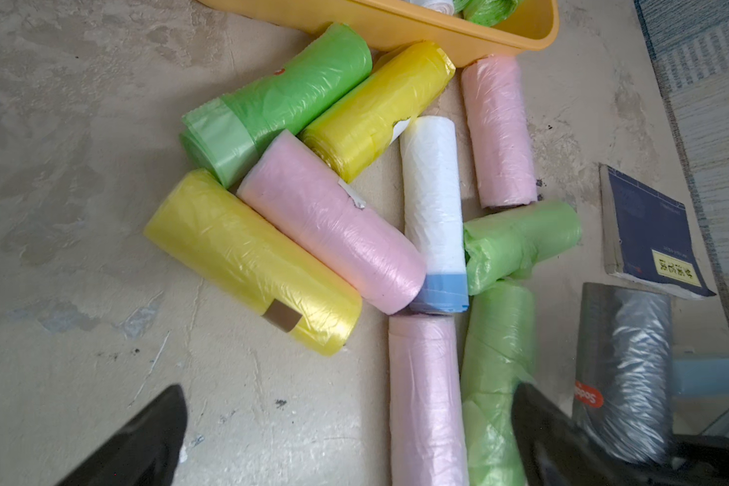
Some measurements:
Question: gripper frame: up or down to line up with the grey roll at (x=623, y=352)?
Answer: down

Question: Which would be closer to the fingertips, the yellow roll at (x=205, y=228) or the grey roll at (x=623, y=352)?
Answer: the yellow roll

